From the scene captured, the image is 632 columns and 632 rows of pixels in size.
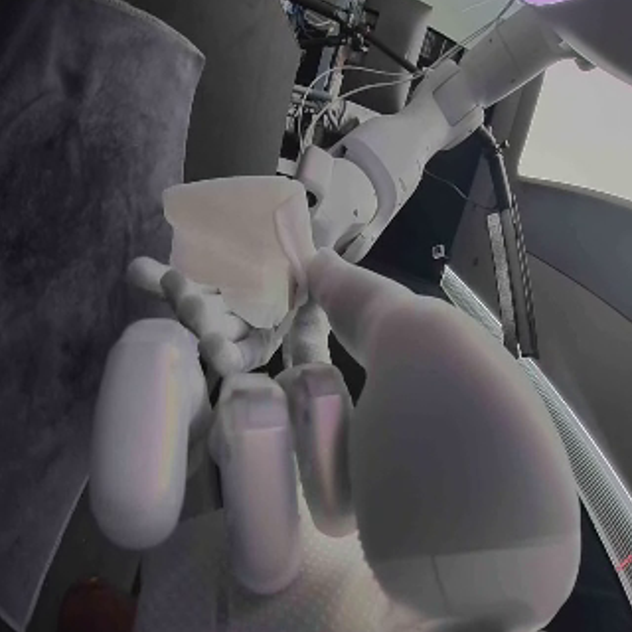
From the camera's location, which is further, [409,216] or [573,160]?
[409,216]

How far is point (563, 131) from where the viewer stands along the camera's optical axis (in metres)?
1.10

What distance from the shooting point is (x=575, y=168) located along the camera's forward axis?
3.385ft

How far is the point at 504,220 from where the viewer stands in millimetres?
601

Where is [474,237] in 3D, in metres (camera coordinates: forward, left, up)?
(2.270, -1.543, 0.658)

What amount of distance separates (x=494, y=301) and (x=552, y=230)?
70.2 cm

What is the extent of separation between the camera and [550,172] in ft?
4.10

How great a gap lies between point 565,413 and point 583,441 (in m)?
0.18

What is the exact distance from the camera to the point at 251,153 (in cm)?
46.9

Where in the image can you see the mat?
(32, 232)

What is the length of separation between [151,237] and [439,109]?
0.41m

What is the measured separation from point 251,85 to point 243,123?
0.05 metres

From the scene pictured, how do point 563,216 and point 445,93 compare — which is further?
point 563,216

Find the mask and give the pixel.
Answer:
(241,239)

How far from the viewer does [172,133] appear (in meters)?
0.23

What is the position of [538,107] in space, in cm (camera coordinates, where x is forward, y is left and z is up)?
(131.6, -157.8, 133.2)

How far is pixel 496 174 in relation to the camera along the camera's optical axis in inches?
23.59

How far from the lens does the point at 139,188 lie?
0.21 metres

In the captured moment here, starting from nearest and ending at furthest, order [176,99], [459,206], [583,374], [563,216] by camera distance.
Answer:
1. [176,99]
2. [583,374]
3. [563,216]
4. [459,206]
